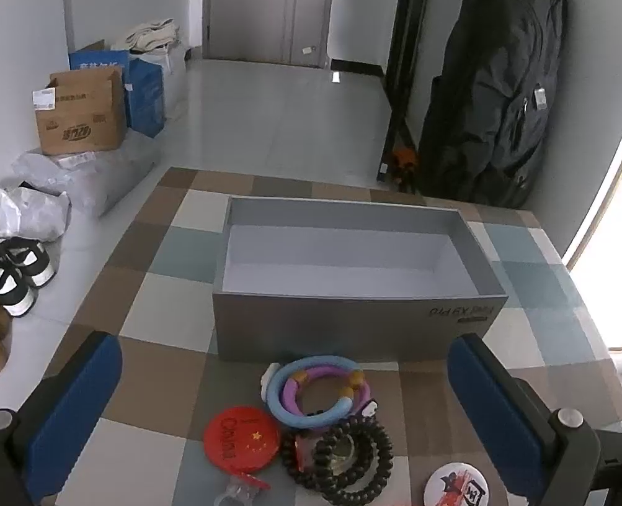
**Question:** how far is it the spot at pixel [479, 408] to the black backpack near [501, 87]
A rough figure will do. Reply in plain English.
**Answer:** Going straight from the spot at pixel [479, 408] to the black backpack near [501, 87] covers 21 inches.

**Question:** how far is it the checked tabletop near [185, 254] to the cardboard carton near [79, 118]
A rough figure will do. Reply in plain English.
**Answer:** Going straight from the checked tabletop near [185, 254] to the cardboard carton near [79, 118] covers 36 inches.

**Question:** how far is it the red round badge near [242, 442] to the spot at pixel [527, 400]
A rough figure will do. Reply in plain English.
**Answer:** Going straight from the red round badge near [242, 442] to the spot at pixel [527, 400] covers 6 inches.

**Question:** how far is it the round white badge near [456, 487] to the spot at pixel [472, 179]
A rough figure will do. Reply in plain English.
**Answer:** Going straight from the round white badge near [456, 487] to the spot at pixel [472, 179] covers 20 inches.

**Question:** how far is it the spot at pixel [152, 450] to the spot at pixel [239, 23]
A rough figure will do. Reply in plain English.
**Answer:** Going straight from the spot at pixel [152, 450] to the spot at pixel [239, 23] covers 102 inches.

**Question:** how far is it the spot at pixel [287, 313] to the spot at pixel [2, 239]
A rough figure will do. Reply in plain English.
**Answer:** Going straight from the spot at pixel [287, 313] to the spot at pixel [2, 239] covers 38 inches.

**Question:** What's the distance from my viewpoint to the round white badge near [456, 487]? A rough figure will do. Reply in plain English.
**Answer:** The round white badge near [456, 487] is at a depth of 7 inches.

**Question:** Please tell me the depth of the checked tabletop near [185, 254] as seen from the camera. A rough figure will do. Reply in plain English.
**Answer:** The distance between the lens and the checked tabletop near [185, 254] is 12 inches.

